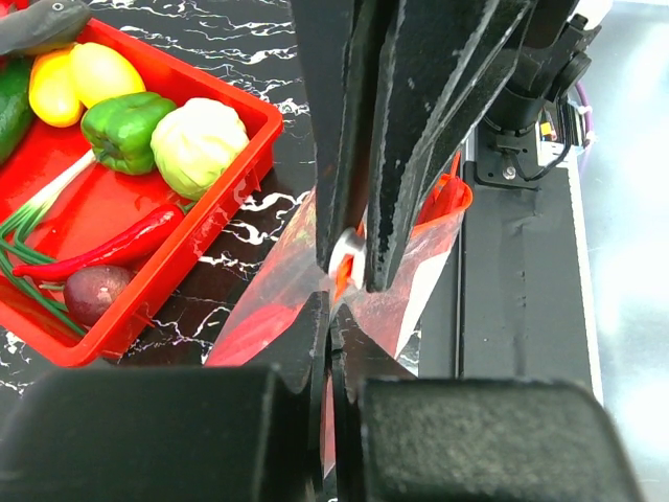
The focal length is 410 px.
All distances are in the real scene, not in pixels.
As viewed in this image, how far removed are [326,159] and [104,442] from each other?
0.07m

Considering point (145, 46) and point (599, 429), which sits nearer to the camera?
point (599, 429)

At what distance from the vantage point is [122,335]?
1.144ft

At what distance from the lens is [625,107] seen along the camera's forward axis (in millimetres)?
510

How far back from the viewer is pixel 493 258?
42.3 cm

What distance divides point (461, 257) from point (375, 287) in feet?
1.10

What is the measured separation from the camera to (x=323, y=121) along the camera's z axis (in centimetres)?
8.8

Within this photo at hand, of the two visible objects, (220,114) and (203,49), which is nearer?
(220,114)

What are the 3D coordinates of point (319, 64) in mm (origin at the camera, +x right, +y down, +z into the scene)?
(-3, -38, 81)

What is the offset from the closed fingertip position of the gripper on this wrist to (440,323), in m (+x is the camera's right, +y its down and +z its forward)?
(0.105, 0.048, 0.251)

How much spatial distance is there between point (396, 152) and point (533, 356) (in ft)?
1.19

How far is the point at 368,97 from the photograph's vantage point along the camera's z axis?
85 mm

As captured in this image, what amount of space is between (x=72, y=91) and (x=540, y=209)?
1.738 ft

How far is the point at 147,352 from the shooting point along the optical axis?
0.38m

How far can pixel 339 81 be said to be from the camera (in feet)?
0.27

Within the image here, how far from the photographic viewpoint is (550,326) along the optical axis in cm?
39.4

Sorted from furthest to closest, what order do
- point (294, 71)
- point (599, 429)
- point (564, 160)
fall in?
point (294, 71)
point (564, 160)
point (599, 429)

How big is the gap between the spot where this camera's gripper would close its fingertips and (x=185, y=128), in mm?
293

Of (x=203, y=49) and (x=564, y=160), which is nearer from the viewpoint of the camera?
(x=564, y=160)

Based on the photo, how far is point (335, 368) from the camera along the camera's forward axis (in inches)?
3.41

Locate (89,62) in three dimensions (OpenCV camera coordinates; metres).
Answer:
(-0.259, -0.202, 0.423)

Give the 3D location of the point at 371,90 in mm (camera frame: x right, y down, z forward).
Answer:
(7, -34, 84)

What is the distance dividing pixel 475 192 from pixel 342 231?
38.4 centimetres

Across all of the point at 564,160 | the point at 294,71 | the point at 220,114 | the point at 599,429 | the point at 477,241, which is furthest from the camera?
the point at 294,71

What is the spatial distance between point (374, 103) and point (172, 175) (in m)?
0.35

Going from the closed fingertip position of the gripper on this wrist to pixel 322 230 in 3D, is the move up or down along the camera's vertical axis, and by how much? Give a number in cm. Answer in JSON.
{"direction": "up", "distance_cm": 2.6}

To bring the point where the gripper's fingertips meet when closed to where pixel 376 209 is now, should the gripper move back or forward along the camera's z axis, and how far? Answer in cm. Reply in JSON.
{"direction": "back", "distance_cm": 5.3}
